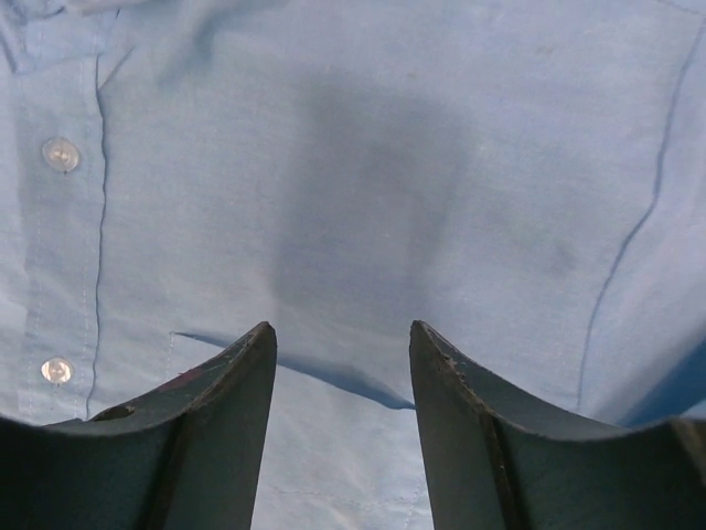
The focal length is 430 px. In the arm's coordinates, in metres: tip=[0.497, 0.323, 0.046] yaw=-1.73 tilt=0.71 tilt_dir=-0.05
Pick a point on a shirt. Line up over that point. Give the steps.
Shirt: at (339, 171)
Spot straight below the gripper: (346, 314)
Gap right in the picture ~ -0.002 m
Gap up in the picture ~ 0.053 m
Picture right, in the arm's axes = (cos(yaw), sin(yaw)) = (cos(-1.73), sin(-1.73)) = (-0.159, -0.987)
Picture up, in the arm's axes = (-sin(yaw), cos(yaw)) = (0.987, -0.159)
Move = gap right * picture right + gap up * picture up = -0.002 * (-0.159, -0.987) + 0.053 * (0.987, -0.159) = (0.053, -0.006) m
New position = tip + move = (0.497, 0.323) + (0.053, -0.006) = (0.550, 0.317) m
Length of the move = sqrt(0.053**2 + (-0.006)**2) = 0.053 m
Lined up already (within 0.02 m)? 0.053 >= 0.02, so no
